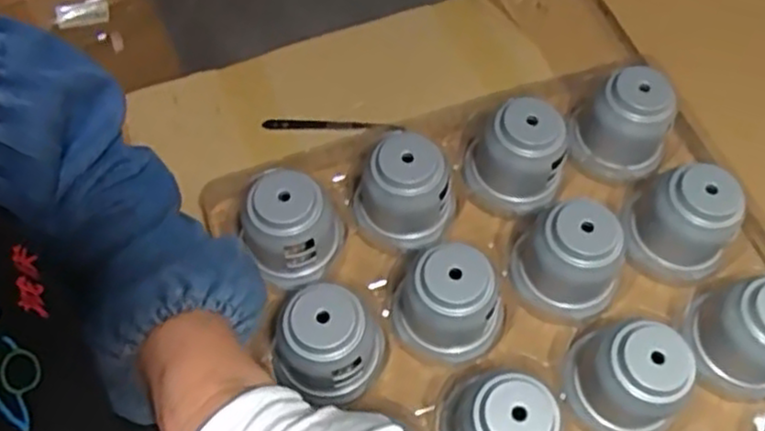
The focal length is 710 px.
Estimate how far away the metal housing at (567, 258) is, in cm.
57.6
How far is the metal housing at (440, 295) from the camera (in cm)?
55.9
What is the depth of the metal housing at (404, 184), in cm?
60.9
